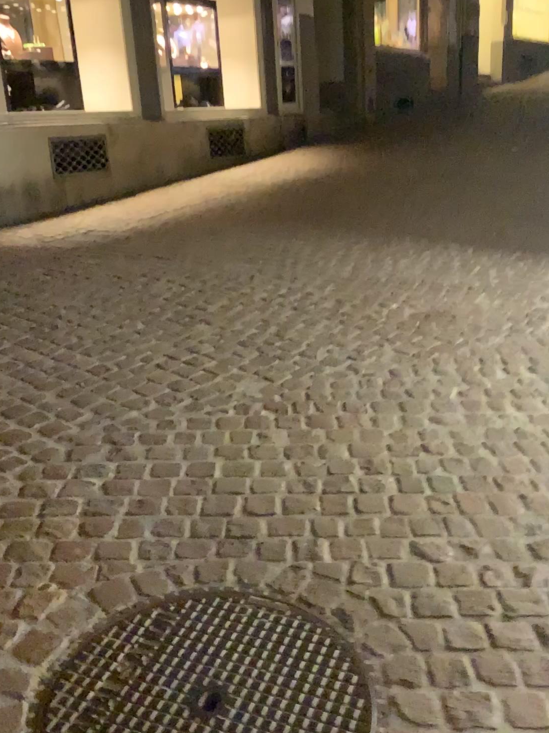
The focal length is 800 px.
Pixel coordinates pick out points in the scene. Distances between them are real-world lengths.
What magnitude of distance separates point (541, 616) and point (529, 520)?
40cm

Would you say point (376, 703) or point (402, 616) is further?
point (402, 616)

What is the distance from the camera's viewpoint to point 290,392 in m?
2.98

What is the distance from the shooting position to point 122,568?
2028 mm

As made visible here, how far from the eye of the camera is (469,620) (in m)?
1.84

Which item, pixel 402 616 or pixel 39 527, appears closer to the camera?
pixel 402 616

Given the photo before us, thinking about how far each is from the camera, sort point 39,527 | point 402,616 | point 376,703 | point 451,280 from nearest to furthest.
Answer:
point 376,703, point 402,616, point 39,527, point 451,280

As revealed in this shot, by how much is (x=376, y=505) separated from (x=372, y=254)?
2.74 m

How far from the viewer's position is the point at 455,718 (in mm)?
1570

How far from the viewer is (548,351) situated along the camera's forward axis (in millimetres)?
3360

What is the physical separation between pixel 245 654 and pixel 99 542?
0.56 metres

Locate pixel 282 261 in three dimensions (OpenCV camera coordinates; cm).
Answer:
(5, -61, 466)

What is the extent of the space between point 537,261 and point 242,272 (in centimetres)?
173

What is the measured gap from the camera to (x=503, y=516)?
2223 mm

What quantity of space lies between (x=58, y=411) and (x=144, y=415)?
1.03ft

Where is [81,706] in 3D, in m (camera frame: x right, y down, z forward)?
(-0.40, 0.70, 1.62)

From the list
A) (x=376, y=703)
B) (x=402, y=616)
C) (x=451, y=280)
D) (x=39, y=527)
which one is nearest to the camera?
(x=376, y=703)

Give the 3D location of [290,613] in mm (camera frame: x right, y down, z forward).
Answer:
(38, 592, 1887)

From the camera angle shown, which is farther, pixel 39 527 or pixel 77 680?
pixel 39 527

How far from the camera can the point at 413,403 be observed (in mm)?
2882

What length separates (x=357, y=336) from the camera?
3523mm

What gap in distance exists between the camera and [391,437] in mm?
2646

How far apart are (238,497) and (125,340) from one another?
1400 millimetres
